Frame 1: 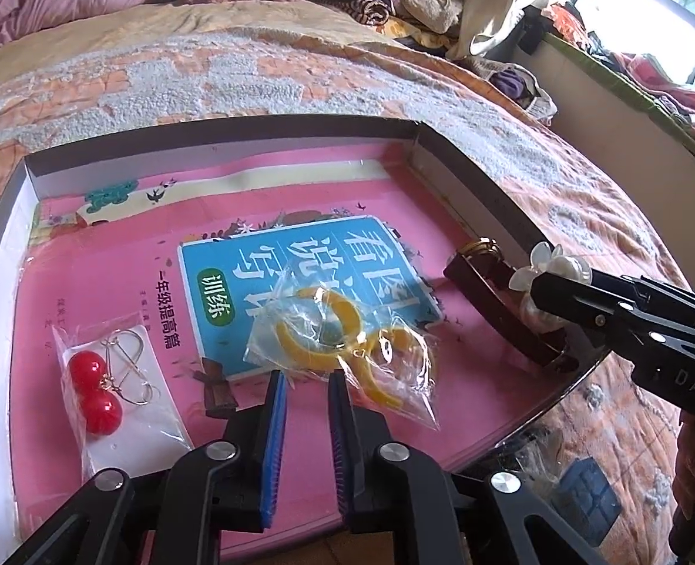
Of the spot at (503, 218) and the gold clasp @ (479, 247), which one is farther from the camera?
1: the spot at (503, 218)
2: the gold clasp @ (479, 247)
1: the spot at (503, 218)
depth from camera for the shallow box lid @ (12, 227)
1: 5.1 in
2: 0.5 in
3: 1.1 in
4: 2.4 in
1: 5.1 in
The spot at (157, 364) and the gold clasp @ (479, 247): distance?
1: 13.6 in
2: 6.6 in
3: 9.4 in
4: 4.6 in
2: 6.6 in
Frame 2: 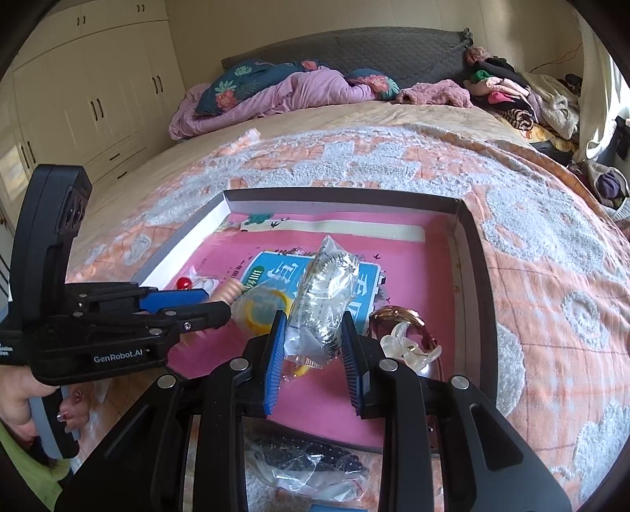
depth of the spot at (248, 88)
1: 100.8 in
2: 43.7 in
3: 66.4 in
2: 43.7 in
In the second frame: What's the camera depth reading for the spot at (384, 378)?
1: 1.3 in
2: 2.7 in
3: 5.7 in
2: 2.7 in
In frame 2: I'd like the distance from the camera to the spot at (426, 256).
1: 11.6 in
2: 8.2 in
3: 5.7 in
2: 8.2 in
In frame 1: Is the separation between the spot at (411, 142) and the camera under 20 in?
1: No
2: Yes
2: Yes
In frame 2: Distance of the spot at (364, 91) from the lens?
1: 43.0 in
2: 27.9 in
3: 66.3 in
1: 43.0 in
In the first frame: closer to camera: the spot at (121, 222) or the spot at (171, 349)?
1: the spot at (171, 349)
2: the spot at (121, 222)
1: the spot at (171, 349)
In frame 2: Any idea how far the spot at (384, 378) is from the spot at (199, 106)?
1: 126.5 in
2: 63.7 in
2: 63.7 in
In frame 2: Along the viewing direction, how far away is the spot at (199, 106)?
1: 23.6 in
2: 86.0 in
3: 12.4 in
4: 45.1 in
4: 45.1 in
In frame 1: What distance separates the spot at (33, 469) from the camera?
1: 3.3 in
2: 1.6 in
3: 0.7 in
1: 3.3 in
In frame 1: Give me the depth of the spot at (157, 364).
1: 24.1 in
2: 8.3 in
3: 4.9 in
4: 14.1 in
3: 4.9 in
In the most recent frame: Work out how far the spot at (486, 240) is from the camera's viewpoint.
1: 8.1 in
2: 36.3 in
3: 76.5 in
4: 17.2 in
1: 8.1 in
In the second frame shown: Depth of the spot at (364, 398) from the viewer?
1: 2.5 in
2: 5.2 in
1: 2.5 in
